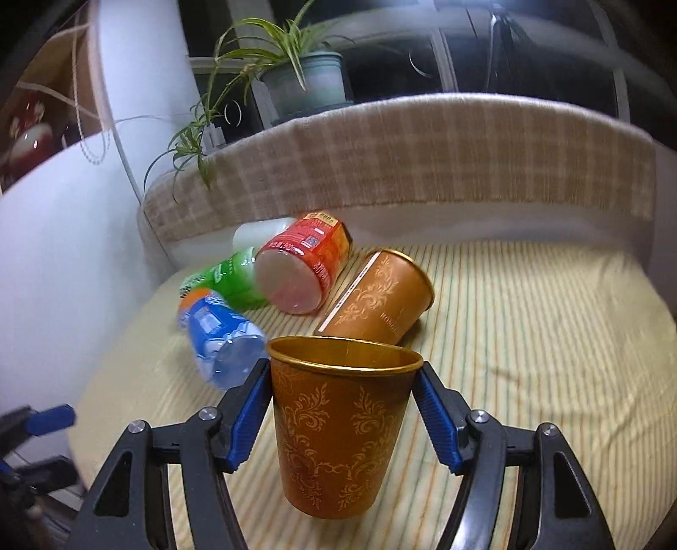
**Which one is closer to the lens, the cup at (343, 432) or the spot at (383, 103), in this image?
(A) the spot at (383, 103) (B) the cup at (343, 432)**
B

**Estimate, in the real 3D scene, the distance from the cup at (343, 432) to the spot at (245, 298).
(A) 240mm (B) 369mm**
A

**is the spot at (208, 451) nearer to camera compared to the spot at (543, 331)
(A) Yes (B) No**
A

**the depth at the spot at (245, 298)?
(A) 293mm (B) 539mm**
A

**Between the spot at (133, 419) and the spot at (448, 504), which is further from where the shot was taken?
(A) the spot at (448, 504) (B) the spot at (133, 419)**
B

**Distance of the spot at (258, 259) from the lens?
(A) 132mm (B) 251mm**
B

